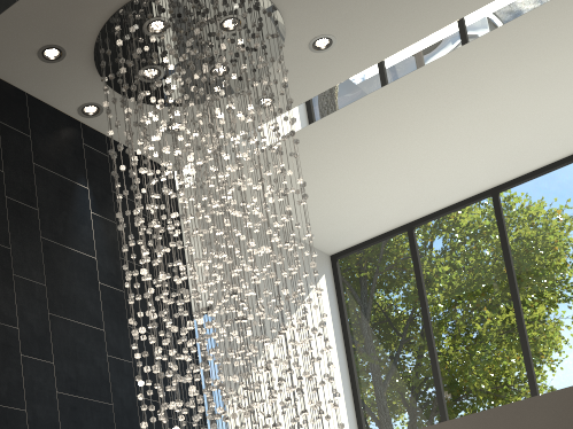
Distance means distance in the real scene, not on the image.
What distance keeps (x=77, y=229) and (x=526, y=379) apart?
14.4 ft

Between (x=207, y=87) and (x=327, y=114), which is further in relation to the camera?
(x=327, y=114)

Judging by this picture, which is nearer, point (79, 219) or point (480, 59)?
point (79, 219)

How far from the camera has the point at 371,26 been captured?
7.50 m

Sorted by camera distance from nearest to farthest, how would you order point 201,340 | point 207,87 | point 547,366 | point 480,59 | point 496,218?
1. point 201,340
2. point 207,87
3. point 480,59
4. point 547,366
5. point 496,218

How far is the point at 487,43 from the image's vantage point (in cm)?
792

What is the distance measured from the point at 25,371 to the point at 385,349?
468 centimetres

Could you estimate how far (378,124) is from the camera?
8.63 meters

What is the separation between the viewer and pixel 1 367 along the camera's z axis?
239 inches

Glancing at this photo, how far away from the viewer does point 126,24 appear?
274 inches

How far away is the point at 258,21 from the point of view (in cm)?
720

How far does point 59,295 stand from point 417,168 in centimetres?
383

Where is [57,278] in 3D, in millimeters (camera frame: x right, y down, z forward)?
(-1564, 407, 6875)

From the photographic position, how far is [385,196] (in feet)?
32.1

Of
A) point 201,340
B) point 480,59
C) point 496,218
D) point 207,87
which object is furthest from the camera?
point 496,218

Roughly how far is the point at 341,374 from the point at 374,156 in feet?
7.34

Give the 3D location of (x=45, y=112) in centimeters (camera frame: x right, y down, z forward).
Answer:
(-174, -72, 748)

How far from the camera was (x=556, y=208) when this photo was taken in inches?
378

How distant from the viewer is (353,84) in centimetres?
806

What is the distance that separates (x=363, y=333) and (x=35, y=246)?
4.37 m

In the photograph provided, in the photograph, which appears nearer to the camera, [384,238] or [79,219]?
[79,219]

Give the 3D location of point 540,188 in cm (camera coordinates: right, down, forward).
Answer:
(229, -18, 976)

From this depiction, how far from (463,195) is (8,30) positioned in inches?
190
